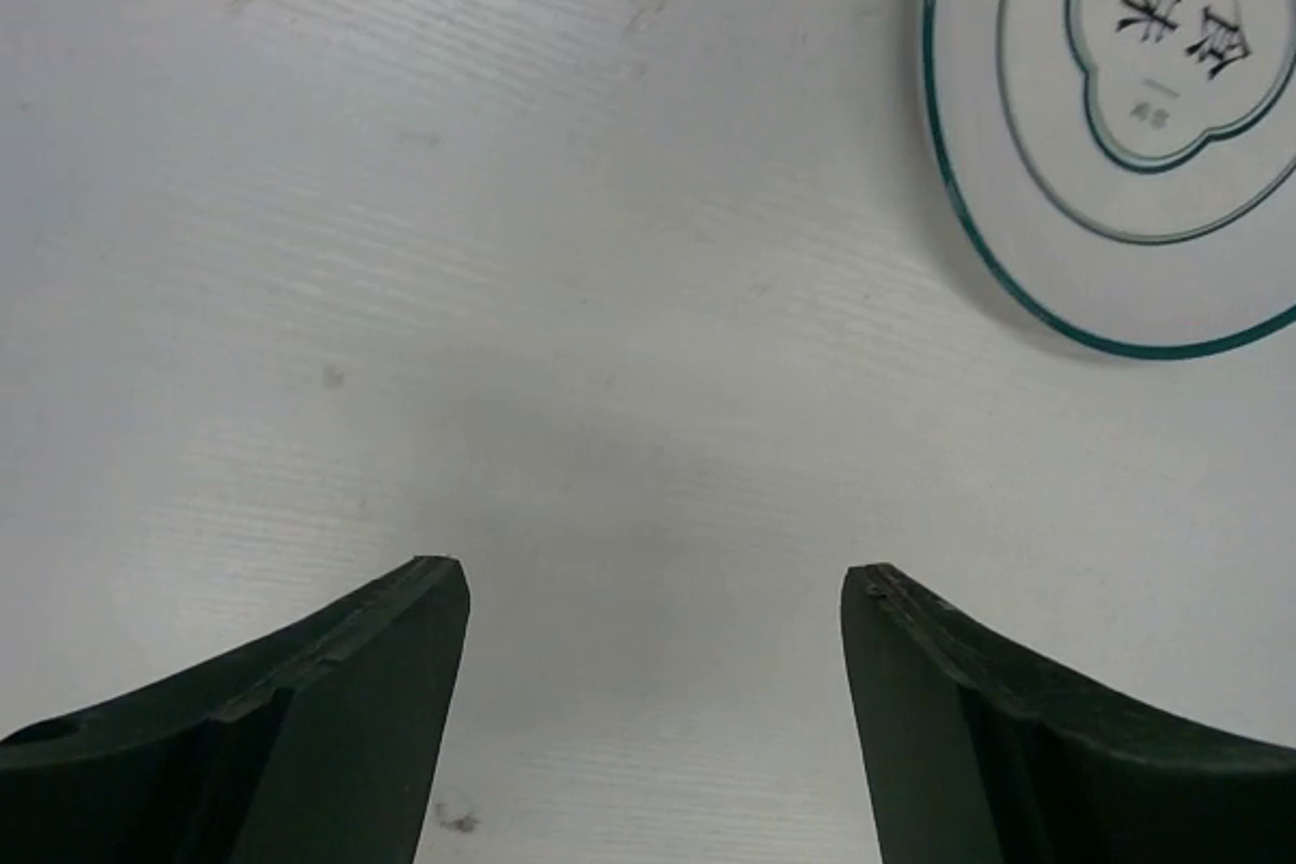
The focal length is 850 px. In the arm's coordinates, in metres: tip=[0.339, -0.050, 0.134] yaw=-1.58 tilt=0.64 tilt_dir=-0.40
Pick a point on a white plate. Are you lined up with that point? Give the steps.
White plate: at (1152, 117)
Where the gripper would land, going straight down: (563, 429)
Error right in the image ≈ 0.188 m
Error up in the image ≈ 0.093 m
Image right, in the arm's axes = (cos(yaw), sin(yaw)) = (cos(-1.58), sin(-1.58)) = (-0.009, -1.000)
Image up, in the arm's axes = (-sin(yaw), cos(yaw)) = (1.000, -0.009)
Move = error right × image right + error up × image up = 0.188 × (-0.009, -1.000) + 0.093 × (1.000, -0.009) = (0.091, -0.189) m
New position = tip + move = (0.339, -0.050) + (0.091, -0.189) = (0.430, -0.239) m
Distance to move = √(0.091² + (-0.189)²) = 0.210 m
Lined up (within 0.02 m)? 0.210 ≥ 0.02, so no
